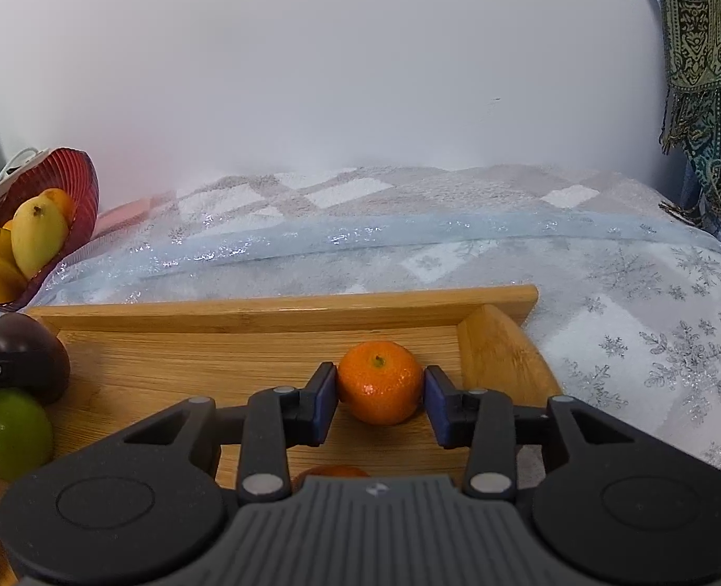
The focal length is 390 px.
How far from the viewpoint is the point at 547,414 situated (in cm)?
8.4

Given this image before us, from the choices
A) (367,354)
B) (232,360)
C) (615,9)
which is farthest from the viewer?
(615,9)

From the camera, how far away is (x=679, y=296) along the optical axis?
20.9cm

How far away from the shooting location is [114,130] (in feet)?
1.58

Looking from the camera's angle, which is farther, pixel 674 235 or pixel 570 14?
pixel 570 14

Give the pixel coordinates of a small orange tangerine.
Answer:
(381, 389)

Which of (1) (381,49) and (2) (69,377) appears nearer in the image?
(2) (69,377)

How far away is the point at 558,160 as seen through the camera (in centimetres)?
45.3

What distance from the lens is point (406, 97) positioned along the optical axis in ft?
1.41

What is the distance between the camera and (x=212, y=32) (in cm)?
38.6

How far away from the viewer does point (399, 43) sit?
0.39 meters

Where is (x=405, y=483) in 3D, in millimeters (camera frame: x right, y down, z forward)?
(7, 31, 58)

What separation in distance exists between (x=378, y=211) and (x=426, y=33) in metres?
0.23

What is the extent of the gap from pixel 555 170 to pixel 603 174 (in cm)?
6.7

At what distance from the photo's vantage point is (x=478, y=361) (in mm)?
175

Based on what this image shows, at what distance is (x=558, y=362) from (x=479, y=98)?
0.36 metres

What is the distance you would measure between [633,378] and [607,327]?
4.0cm

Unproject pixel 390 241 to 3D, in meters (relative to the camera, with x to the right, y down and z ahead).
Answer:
(0.022, -0.039, 0.293)
